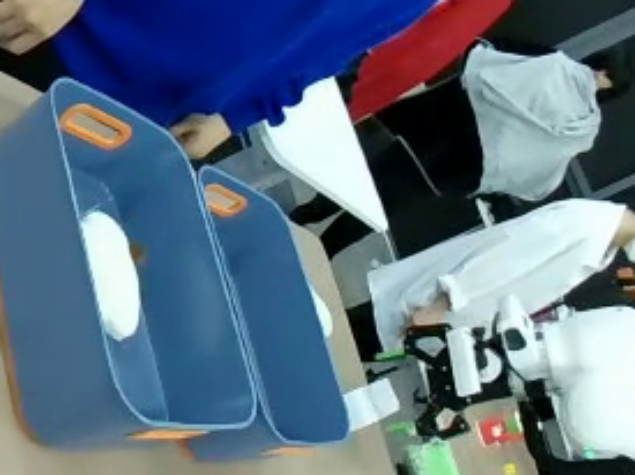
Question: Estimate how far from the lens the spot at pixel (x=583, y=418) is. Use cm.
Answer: Around 89.2 cm.

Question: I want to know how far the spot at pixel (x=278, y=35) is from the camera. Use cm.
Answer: Around 85.2 cm.

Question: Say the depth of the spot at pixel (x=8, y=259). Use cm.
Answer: Around 59.7 cm.

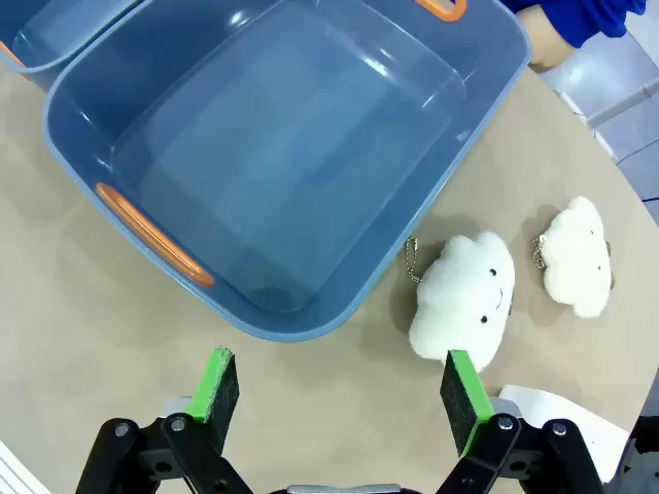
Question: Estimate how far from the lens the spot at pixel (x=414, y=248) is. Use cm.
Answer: Around 27.3 cm.

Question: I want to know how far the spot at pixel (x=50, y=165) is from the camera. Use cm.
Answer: Around 28.7 cm.

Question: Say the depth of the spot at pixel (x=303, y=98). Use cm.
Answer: Around 29.9 cm.

